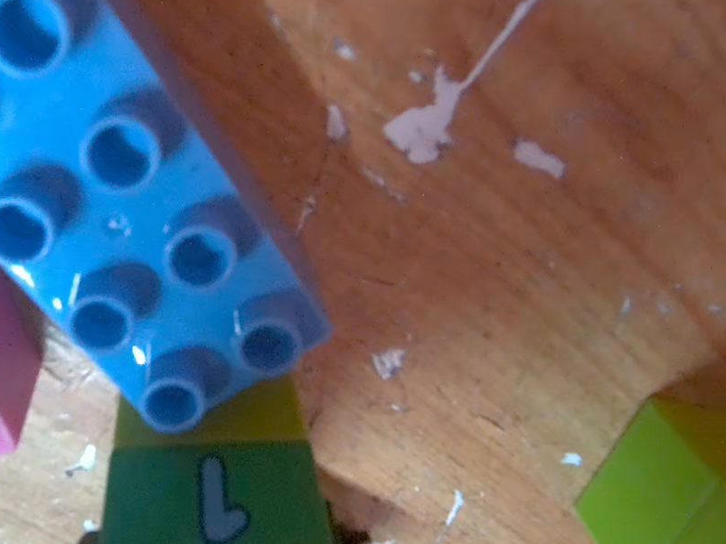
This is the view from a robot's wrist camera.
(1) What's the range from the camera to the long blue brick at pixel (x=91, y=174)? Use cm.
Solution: 6.5
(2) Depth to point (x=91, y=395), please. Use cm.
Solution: 10.9
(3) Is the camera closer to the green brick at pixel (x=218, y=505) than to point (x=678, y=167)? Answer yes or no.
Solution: Yes
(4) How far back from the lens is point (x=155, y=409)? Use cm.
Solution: 8.4
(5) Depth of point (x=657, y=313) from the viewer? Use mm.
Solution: 129
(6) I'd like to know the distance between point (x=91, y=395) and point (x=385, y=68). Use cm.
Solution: 7.6
